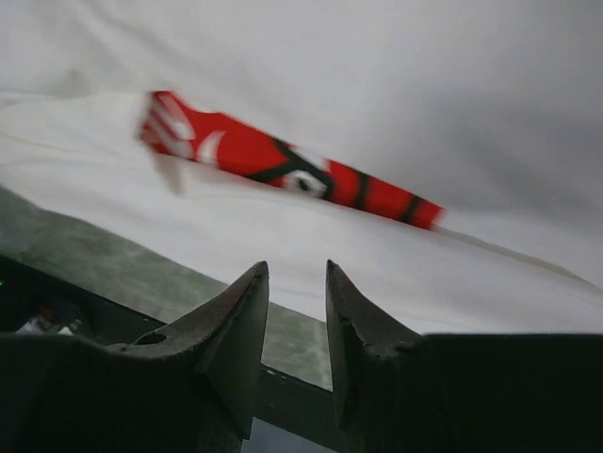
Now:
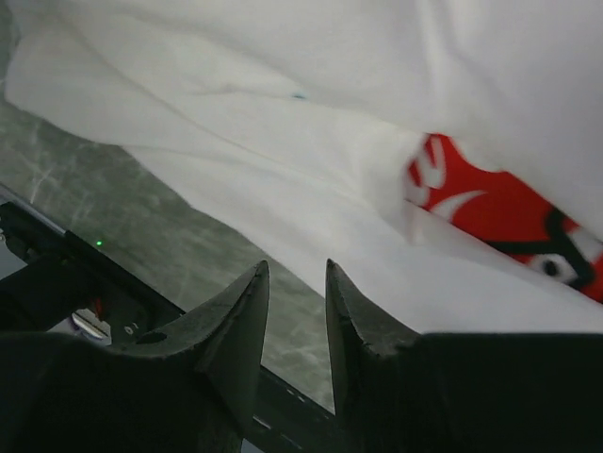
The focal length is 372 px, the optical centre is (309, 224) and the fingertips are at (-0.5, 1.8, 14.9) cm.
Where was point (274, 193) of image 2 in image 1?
[91, 179]
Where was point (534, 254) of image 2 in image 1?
[282, 175]
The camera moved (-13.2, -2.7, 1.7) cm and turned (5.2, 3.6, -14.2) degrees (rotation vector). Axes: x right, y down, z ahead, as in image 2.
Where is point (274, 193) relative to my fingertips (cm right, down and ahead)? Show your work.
Same point in image 1: (91, 179)
Lens distortion: small
Without the rotation = (91, 179) rotated by (-5.2, -3.6, 14.2) degrees = (76, 155)
Shift in x = 76 - 274 = -198 px
Pixels from centre = 76 - 309 = -233 px
Depth = (focal length × move right - pixels from centre × move ahead) / shift = (372 × (-13.2) - (-233) × 1.7) / (-198) = (-4910.4 - (-396.1)) / (-198) = -4514.3 / (-198) = 22.8 cm
Right of the camera = (x - centre x) × depth / focal length = (274 - 309) × 22.8 / 372 = -2.1 cm
Down from the camera = (y - centre y) × depth / focal length = (193 - 224) × 22.8 / 372 = -1.9 cm
Offset = (right, down, depth) - fingertips = (-2.1, -1.9, 22.8) - (-0.5, 1.8, 14.9) = (-1.6, -3.7, 7.9) cm
Between the fingers? no
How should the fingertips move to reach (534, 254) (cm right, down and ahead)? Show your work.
Same point in image 1: (282, 175)
Lens distortion: small
Without the rotation = (282, 175) rotated by (-5.2, -3.6, 14.2) degrees = (268, 201)
Shift in x = 268 - 534 = -266 px
Pixels from centre = 268 - 309 = -41 px
Depth = (focal length × move right - pixels from centre × move ahead) / shift = (372 × (-13.2) - (-41) × 1.7) / (-266) = (-4910.4 - (-69.7)) / (-266) = -4840.7 / (-266) = 18.2 cm
Right of the camera ≈ 11.2 cm
Down from the camera ≈ 1.5 cm
Offset = (right, down, depth) - fingertips = (11.2, 1.5, 18.2) - (-0.5, 1.8, 14.9) = (11.7, -0.3, 3.3) cm
Between the fingers? no
